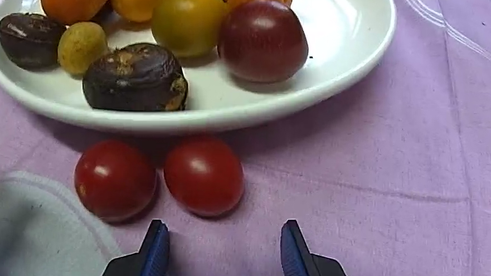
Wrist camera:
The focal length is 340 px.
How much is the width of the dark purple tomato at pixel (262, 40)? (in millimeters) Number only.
39
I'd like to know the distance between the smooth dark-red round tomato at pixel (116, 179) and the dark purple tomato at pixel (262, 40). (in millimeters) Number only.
80
